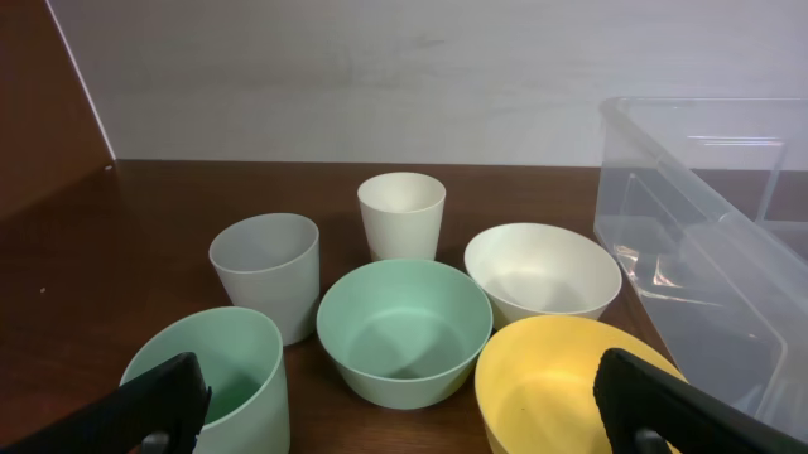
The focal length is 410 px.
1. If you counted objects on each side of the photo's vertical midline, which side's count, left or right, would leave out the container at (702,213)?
Left
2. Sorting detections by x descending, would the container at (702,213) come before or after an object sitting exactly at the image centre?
Before
